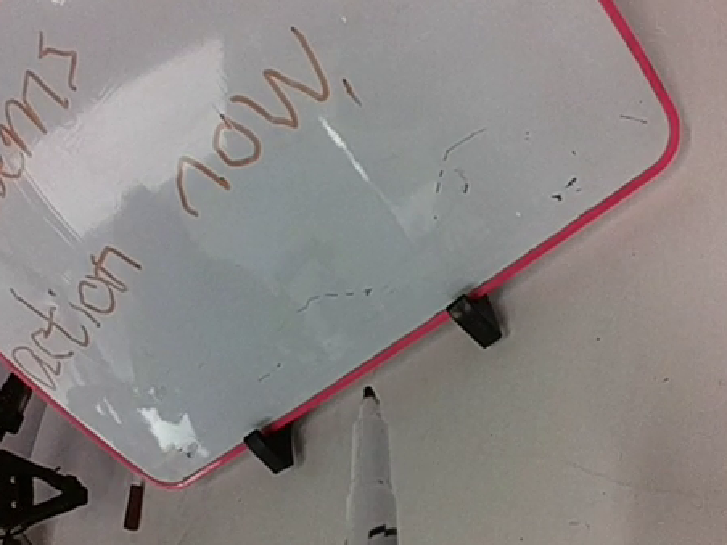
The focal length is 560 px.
| viewer distance to the white marker at pixel (369, 499) (cm) | 10.2 |
| closer to viewer the point at (142, 63) vs the point at (269, 295) | point at (142, 63) |
| farther of the point at (443, 34) and the point at (534, 278) | point at (534, 278) |
| closer: the point at (446, 31) or the point at (197, 211) | point at (446, 31) |
| the point at (446, 31) ↔ the point at (320, 87) distance (cm) | 6.0 |
